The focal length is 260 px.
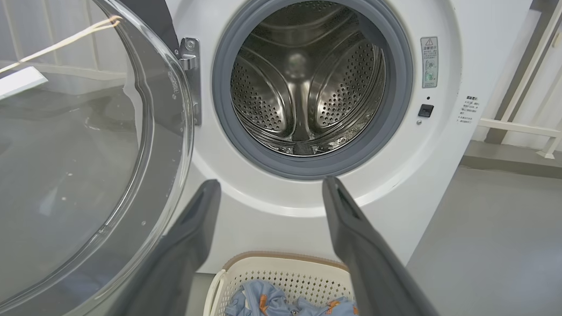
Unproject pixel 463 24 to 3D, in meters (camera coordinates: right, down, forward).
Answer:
(0.253, -0.185, 0.356)

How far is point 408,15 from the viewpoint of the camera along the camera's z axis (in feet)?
1.186

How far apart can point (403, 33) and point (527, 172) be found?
1358 mm

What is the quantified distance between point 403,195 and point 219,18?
438 mm

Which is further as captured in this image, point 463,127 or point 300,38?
point 300,38

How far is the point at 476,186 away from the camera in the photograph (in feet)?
3.711

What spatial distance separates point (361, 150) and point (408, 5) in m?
0.237

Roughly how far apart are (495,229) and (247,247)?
85.4 cm

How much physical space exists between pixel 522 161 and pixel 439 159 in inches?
45.89

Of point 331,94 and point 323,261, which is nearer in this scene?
point 323,261

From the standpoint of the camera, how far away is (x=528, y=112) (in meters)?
1.258

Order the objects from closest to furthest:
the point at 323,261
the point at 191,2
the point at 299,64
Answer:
the point at 191,2 → the point at 323,261 → the point at 299,64

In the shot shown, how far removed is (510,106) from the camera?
49.44 inches

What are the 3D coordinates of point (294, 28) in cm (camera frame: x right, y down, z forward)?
(3.2, -31.1, 62.5)

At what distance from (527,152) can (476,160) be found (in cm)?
29.8

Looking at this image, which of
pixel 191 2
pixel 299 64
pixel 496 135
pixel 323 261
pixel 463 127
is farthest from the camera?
pixel 496 135

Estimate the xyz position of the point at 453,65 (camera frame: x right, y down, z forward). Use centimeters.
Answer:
(26.0, -13.9, 39.6)

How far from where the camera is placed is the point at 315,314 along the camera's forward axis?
51.0 cm

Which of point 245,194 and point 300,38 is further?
point 300,38

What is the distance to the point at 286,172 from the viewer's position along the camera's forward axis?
0.493 meters

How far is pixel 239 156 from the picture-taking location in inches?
18.43

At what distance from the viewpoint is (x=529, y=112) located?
1.257 metres

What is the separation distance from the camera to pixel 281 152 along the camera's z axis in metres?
0.500
